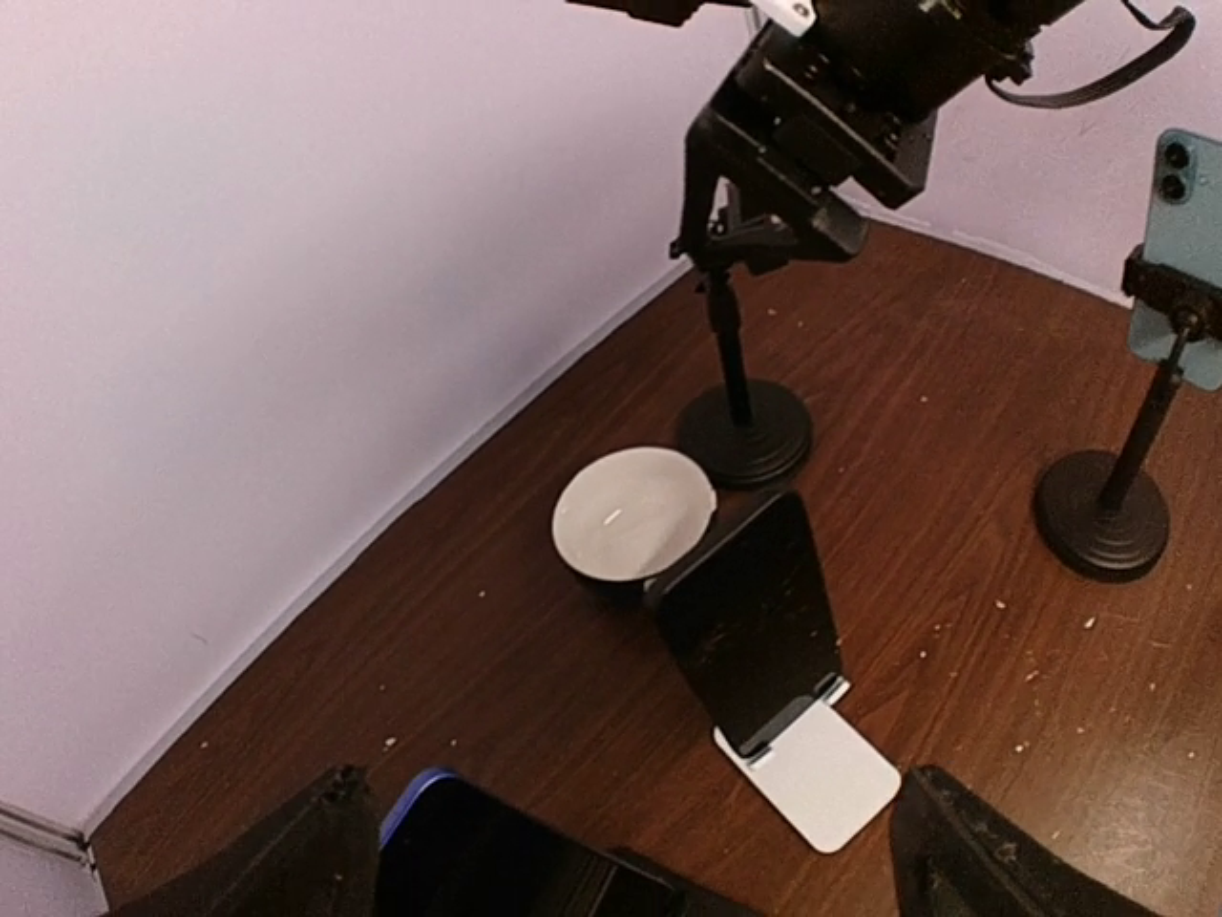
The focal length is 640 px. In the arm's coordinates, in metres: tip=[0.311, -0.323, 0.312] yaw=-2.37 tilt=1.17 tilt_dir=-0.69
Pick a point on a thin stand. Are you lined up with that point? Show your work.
Thin stand: pixel (1100, 511)
Going straight down, the gripper lands at: (760, 907)
Error right in the picture: about 0.279 m
Error up in the picture: about 0.215 m
Picture right, in the arm's axes = (cos(yaw), sin(yaw)) = (cos(-2.37), sin(-2.37)) = (-0.717, -0.697)
Picture up, in the arm's axes = (-sin(yaw), cos(yaw)) = (0.697, -0.717)
Move = error right * picture right + error up * picture up = 0.279 * (-0.717, -0.697) + 0.215 * (0.697, -0.717) = (-0.050, -0.349) m
New position = tip + move = (0.311, -0.323) + (-0.050, -0.349) = (0.261, -0.672) m
Distance to move = sqrt((-0.050)^2 + (-0.349)^2) = 0.353 m
Lined up (within 0.02 m)? 0.353 >= 0.02, so no
